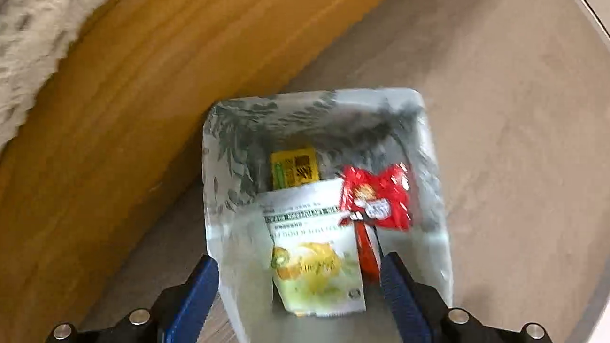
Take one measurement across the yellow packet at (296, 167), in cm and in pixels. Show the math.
True size ≈ 6.0 cm
Opposite edges: (271, 171), (318, 165)
Size in pixels = √((318 − 271)² + (171 − 165)²) = 47 px
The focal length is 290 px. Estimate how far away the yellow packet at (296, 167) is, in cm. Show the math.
Distance from the camera = focal length × true size / size in pixels = 290 × 6.0 / 47 = 37.0 cm
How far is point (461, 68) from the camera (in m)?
0.442
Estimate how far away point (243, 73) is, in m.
0.236
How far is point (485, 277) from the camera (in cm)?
41.8
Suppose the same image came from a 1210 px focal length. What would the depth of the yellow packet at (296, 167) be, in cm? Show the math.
Distance from the camera = focal length × true size / size in pixels = 1210 × 6.0 / 47 = 154.5 cm
